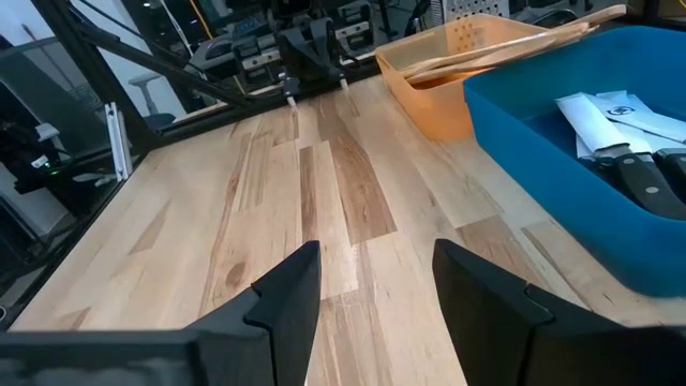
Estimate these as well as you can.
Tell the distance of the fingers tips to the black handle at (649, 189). Approximately 21.8cm
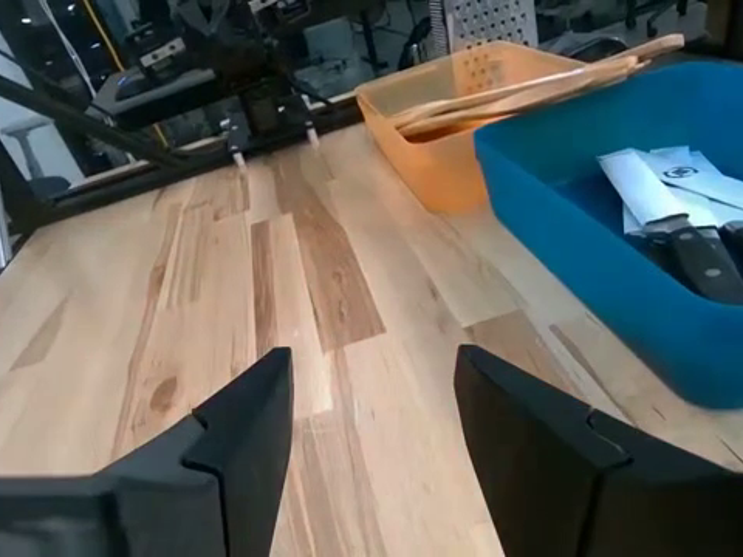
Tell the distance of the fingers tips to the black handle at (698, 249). Approximately 24.5cm
